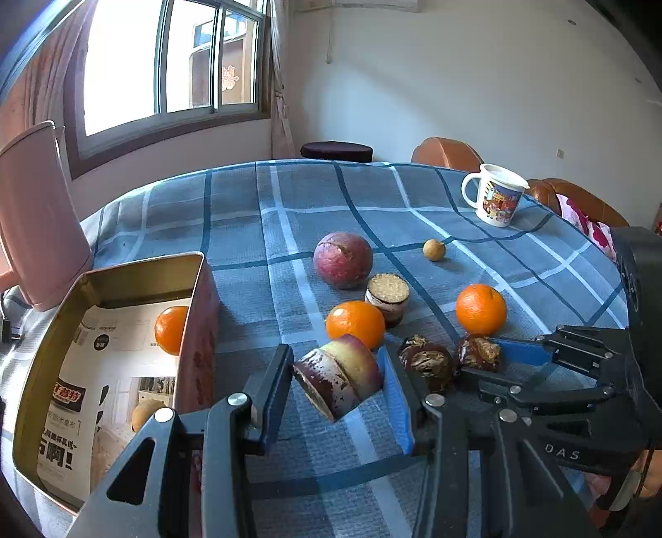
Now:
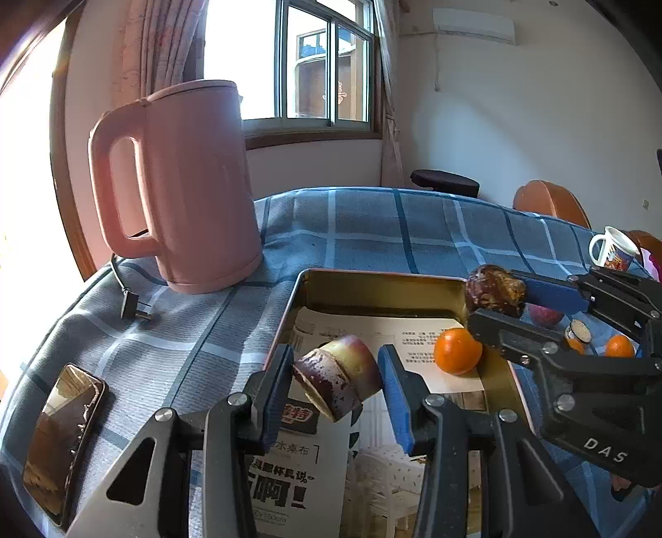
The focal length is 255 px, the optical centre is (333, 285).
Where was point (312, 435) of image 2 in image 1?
[78, 413]
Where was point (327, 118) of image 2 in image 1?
[211, 106]
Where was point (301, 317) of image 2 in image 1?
[89, 315]
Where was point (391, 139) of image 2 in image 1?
[279, 116]
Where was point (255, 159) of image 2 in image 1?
[134, 160]
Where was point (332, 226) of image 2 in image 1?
[144, 222]
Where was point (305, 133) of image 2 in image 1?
[186, 124]
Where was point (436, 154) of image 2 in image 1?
[328, 125]
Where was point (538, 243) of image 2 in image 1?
[383, 192]
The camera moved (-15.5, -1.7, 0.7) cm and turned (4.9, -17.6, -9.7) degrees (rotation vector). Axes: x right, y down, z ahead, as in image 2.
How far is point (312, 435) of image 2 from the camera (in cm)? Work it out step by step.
Match in image 1: (78, 413)
Lens distortion: too large to triangulate
Estimated depth: about 13.6 cm
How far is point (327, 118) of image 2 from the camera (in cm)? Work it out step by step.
Match in image 1: (211, 106)
Lens distortion: too large to triangulate
Estimated depth: about 154.3 cm
